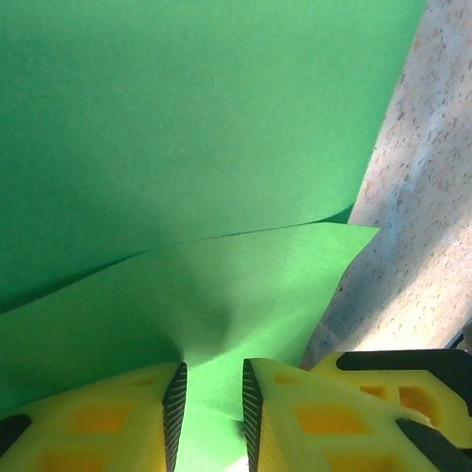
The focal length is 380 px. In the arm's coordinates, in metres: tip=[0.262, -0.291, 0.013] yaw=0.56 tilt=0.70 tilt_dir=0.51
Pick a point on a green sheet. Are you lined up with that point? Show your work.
Green sheet: pixel (217, 302)
Spot straight below the gripper: (197, 363)
Offset right in the picture ≈ 0.006 m
Offset up in the picture ≈ 0.016 m
Picture right, in the arm's axes = (cos(yaw), sin(yaw)) = (cos(0.56), sin(0.56)) = (0.847, 0.531)
Picture up, in the arm's axes = (-sin(yaw), cos(yaw)) = (-0.531, 0.847)
Move = offset right · picture right + offset up · picture up = 0.006 · (0.847, 0.531) + 0.016 · (-0.531, 0.847) = (-0.003, 0.017) m
Goal = tip + move = (0.262, -0.291) + (-0.003, 0.017) = (0.259, -0.274) m
Distance to move = √((-0.003)² + 0.017²) = 0.017 m
Lined up (within 0.02 m)? 0.017 < 0.02, so yes
